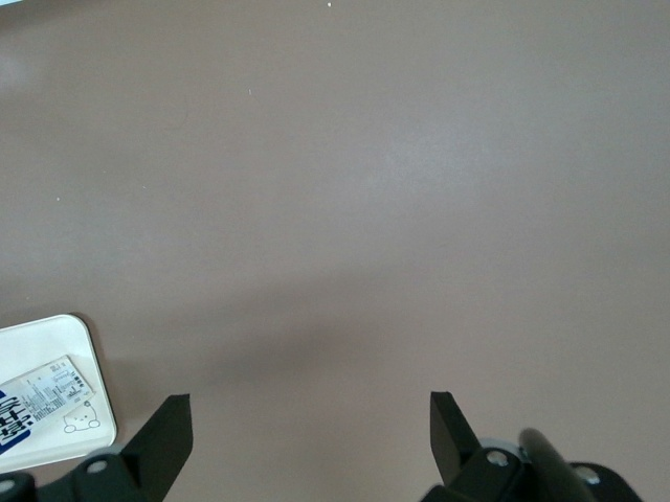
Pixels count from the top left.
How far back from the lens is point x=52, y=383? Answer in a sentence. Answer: Along the camera's viewing axis, point x=52, y=383 is 58.1 cm out.
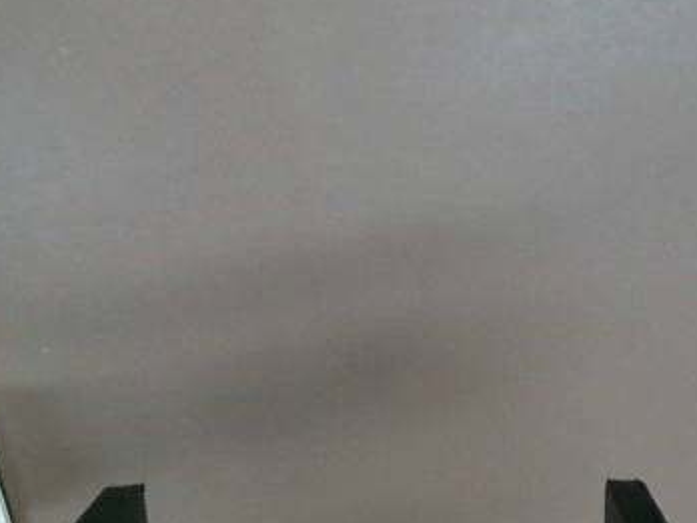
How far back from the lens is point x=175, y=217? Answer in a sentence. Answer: Along the camera's viewing axis, point x=175, y=217 is 57.5 cm out.
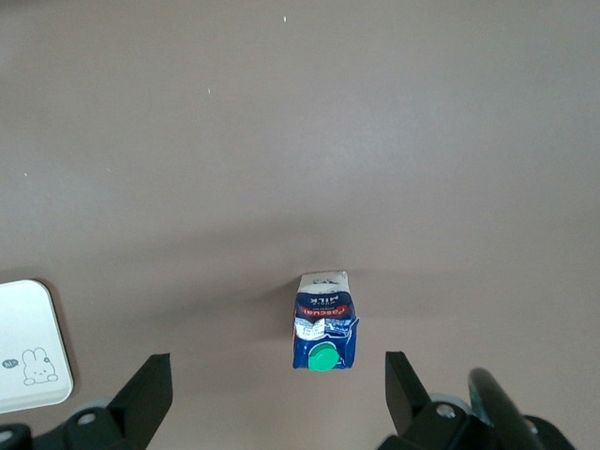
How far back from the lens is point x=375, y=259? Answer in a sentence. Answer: Along the camera's viewing axis, point x=375, y=259 is 58.6 cm out.
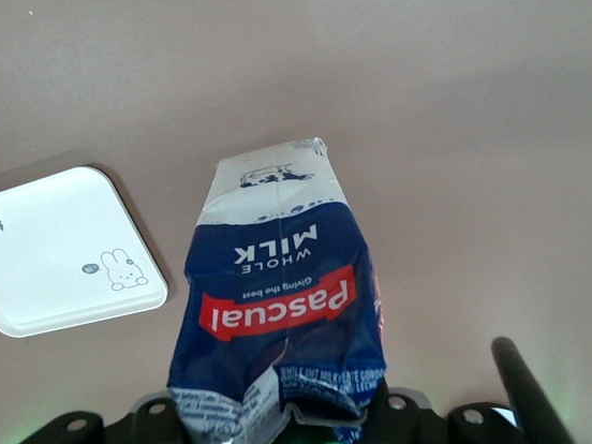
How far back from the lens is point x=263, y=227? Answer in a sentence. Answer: Along the camera's viewing axis, point x=263, y=227 is 15.9 cm out.
